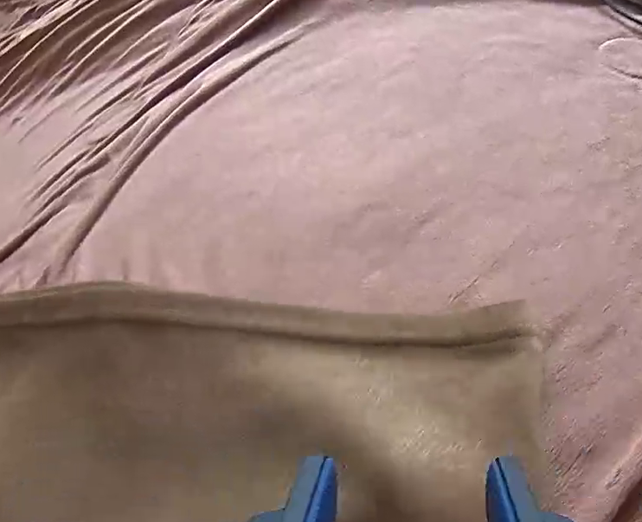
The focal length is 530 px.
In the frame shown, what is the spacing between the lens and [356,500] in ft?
0.519

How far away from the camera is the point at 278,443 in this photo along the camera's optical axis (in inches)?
7.06

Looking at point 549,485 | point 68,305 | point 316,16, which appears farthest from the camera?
point 316,16

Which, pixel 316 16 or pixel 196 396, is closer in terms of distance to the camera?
pixel 196 396

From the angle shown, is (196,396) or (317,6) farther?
(317,6)

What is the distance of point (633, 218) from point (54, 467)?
0.277 metres

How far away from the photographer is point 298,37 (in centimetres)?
39.4

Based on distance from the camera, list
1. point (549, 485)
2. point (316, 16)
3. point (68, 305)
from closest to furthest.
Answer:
point (549, 485)
point (68, 305)
point (316, 16)

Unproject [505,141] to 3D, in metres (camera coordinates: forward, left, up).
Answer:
(0.263, -0.092, 0.063)

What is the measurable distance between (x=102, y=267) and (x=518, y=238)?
0.721ft

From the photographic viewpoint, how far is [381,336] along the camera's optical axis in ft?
0.660

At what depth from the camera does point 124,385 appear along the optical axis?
0.708 feet

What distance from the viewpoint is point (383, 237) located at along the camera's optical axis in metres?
0.244

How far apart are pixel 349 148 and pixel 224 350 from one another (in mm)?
135

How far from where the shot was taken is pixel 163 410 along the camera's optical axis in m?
0.203

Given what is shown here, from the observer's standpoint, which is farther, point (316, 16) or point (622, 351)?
point (316, 16)

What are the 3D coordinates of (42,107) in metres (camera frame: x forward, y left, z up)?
(0.502, 0.293, 0.166)

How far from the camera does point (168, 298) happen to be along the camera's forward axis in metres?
0.233

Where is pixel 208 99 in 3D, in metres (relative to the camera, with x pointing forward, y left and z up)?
(0.375, 0.083, 0.116)

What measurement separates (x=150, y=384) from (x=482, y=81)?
0.241 metres

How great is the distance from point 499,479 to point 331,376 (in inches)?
3.76

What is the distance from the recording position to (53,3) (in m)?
0.694

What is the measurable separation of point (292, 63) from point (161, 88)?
0.112 meters
